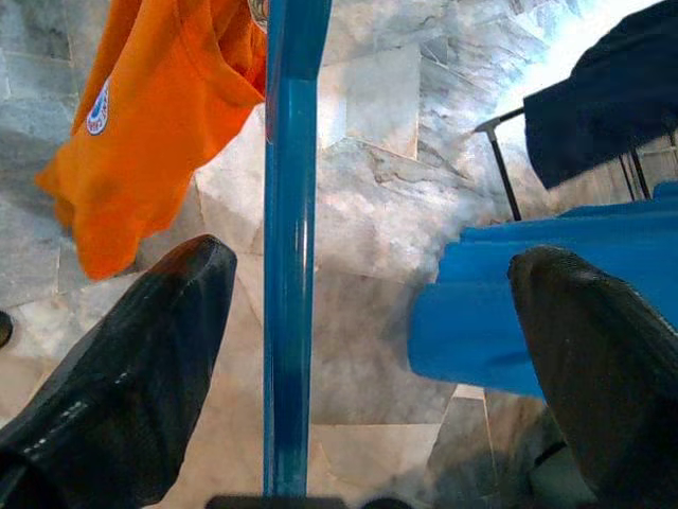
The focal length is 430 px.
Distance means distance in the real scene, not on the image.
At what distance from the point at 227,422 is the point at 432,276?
54.8 cm

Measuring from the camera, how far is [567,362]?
7.9 cm

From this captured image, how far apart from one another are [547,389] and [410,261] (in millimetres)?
907

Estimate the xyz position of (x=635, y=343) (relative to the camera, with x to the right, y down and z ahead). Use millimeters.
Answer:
(43, 14, 63)

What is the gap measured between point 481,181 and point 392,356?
0.546m

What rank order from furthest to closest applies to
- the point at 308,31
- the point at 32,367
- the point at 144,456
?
1. the point at 32,367
2. the point at 308,31
3. the point at 144,456

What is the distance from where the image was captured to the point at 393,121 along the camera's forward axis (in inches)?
40.67

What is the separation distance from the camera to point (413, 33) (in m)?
1.120

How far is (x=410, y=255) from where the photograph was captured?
0.991 meters

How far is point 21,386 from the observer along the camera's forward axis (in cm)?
60.8

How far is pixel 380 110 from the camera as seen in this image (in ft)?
3.342

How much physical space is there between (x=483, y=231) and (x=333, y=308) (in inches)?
14.68

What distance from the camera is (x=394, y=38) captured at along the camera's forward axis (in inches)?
42.52

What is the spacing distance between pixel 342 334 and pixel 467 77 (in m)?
0.812

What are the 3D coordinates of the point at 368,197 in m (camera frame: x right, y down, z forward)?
(0.064, -0.116, 0.956)

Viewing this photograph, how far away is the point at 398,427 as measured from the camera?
0.913m

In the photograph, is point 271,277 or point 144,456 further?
point 271,277

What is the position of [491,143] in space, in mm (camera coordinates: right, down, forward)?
(427, -299, 1208)

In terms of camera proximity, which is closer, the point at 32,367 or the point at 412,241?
the point at 32,367

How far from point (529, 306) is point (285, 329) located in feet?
0.184

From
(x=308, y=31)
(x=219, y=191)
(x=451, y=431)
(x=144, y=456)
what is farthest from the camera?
(x=451, y=431)

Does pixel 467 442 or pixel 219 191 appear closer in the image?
pixel 219 191

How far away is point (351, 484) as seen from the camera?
84.5 cm
